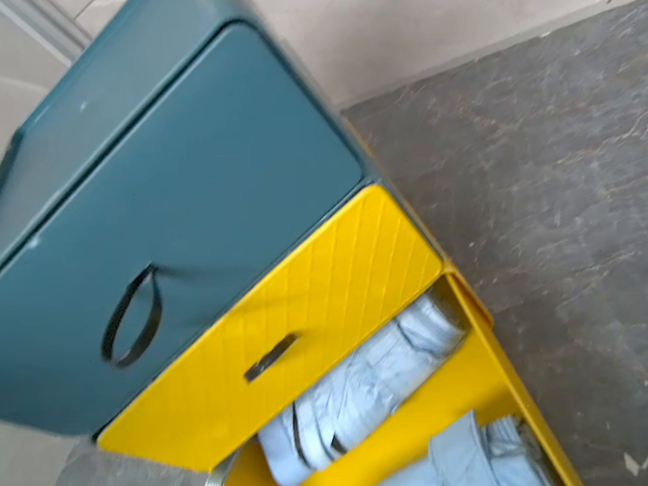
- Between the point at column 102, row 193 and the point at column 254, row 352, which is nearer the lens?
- The point at column 102, row 193
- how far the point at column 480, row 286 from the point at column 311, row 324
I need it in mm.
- 139 millimeters
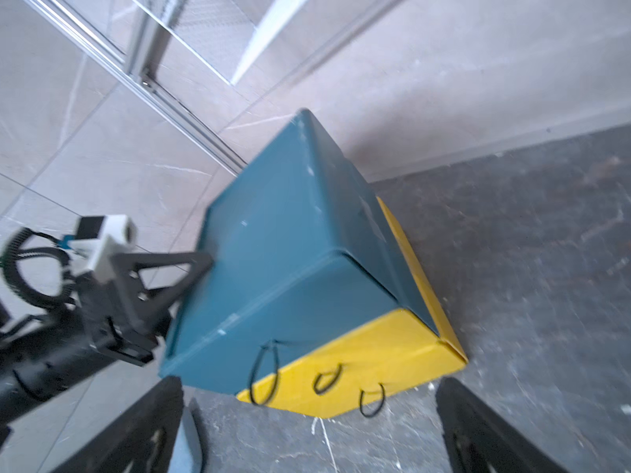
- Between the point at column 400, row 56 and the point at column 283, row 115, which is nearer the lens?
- The point at column 400, row 56
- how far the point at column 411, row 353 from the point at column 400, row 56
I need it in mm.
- 334 millimeters
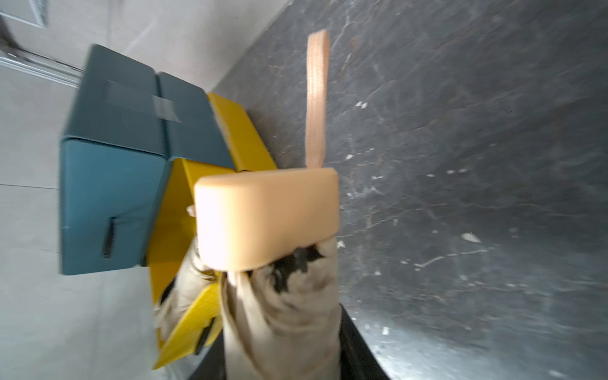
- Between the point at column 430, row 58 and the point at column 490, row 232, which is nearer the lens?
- The point at column 490, row 232
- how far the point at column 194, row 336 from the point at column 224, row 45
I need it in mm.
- 516 millimeters
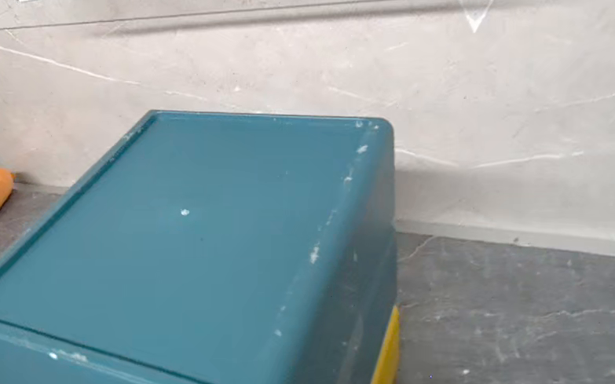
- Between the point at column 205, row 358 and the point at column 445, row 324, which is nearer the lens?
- The point at column 205, row 358
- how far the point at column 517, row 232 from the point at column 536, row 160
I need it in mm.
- 77 millimeters
